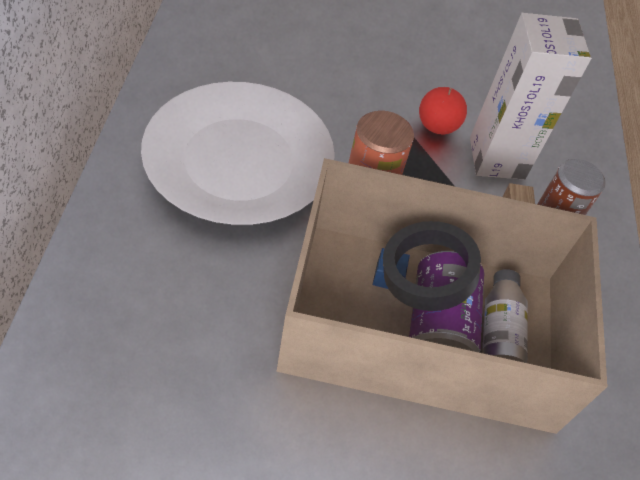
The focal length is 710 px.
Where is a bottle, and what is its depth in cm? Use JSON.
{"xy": [506, 318], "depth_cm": 75.7}
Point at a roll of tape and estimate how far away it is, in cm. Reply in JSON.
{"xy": [436, 294], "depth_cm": 70.5}
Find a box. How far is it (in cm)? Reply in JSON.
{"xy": [528, 94], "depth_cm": 82.1}
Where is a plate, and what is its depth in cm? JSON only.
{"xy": [236, 152], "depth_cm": 90.8}
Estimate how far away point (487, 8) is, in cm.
116.0
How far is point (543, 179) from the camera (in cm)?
95.0
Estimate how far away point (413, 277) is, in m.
0.830
